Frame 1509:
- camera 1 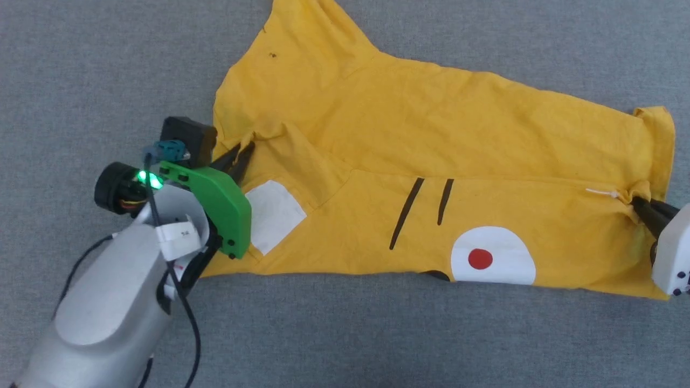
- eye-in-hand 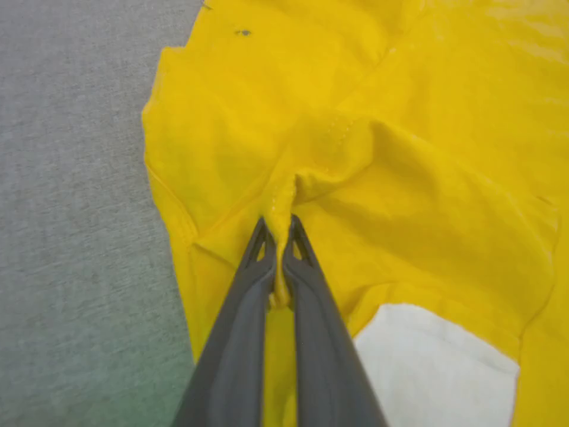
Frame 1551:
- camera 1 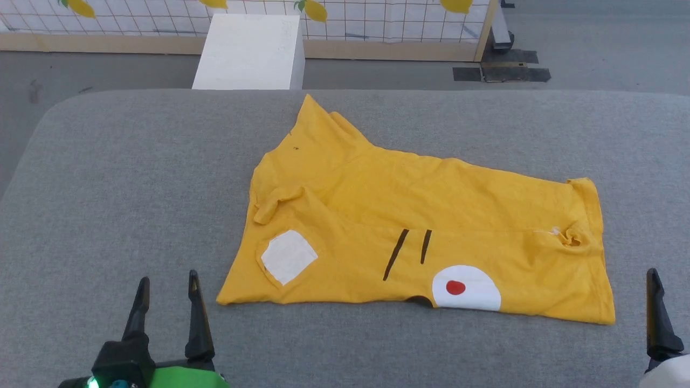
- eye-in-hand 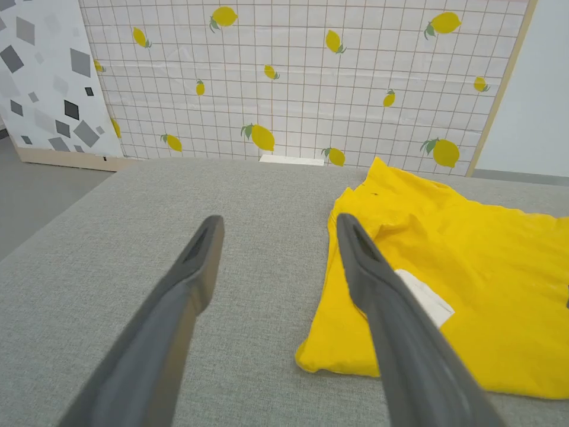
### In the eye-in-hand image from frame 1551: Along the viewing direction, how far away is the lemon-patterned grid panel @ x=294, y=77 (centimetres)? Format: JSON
{"answer_cm": 85.2}

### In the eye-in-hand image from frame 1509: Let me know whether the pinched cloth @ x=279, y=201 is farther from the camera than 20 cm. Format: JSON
{"answer": false}

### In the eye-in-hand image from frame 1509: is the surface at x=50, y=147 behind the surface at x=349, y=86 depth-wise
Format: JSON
{"answer": false}

